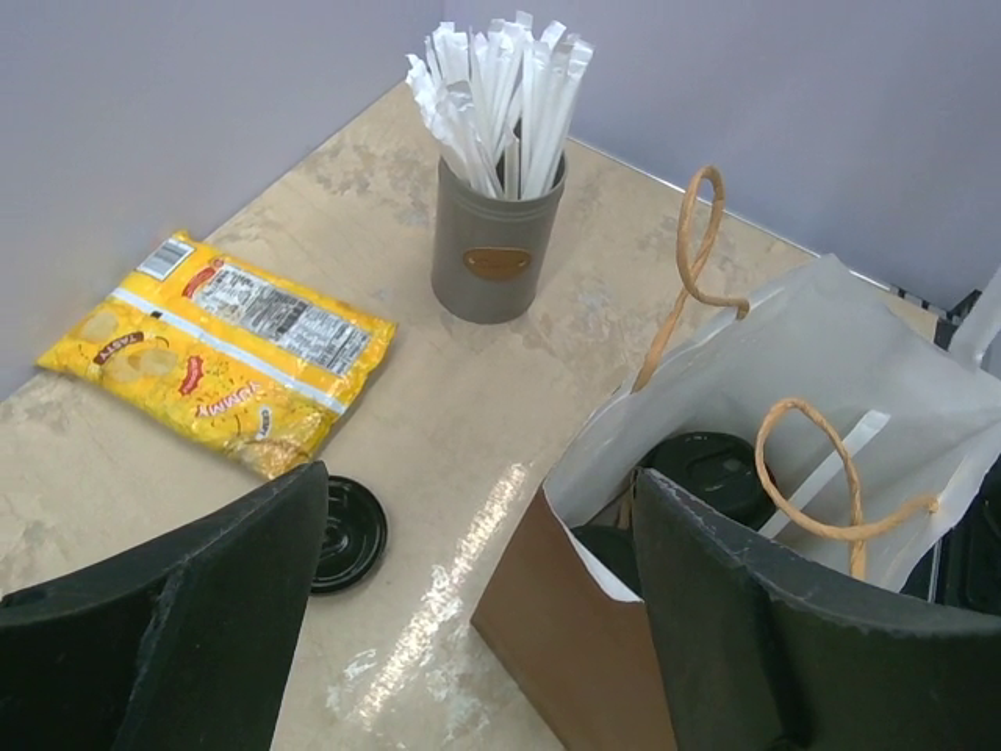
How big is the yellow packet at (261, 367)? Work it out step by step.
Actual size ≈ 22.3 cm
Edge pixels: (112, 293), (346, 409)
Size in pixels = sqrt((346 - 112)^2 + (409 - 293)^2) = 261 px
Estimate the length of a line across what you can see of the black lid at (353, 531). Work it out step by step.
Actual size ≈ 7.5 cm
Edge pixels: (345, 587), (361, 485)
Size in pixels = sqrt((361 - 345)^2 + (587 - 485)^2) = 103 px
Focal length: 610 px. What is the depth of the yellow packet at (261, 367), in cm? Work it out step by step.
Distance from the camera = focal length * actual size / size in pixels = 610 * 22.3 / 261 = 52.1 cm
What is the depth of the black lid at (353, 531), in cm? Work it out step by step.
Distance from the camera = focal length * actual size / size in pixels = 610 * 7.5 / 103 = 44.4 cm
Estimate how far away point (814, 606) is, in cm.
7.1
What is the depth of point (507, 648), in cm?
39.4
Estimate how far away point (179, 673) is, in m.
0.081
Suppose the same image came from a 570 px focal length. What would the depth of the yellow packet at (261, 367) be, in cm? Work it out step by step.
Distance from the camera = focal length * actual size / size in pixels = 570 * 22.3 / 261 = 48.7 cm
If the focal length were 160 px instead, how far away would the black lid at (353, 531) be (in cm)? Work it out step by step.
Distance from the camera = focal length * actual size / size in pixels = 160 * 7.5 / 103 = 11.7 cm
